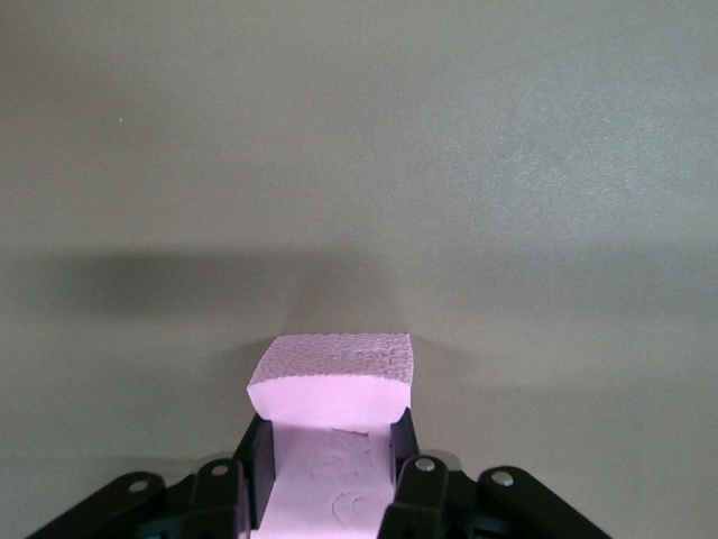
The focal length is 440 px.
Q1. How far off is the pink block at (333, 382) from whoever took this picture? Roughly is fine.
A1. From the look of it, the pink block at (333, 382) is 138 millimeters from the camera.

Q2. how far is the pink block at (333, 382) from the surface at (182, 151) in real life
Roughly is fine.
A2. The distance of the surface at (182, 151) from the pink block at (333, 382) is about 125 millimeters.

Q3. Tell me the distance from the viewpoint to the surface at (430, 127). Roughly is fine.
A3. The range from the camera to the surface at (430, 127) is 185 millimeters.

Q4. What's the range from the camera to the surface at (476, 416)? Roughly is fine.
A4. In camera coordinates, the surface at (476, 416) has a depth of 199 millimeters.

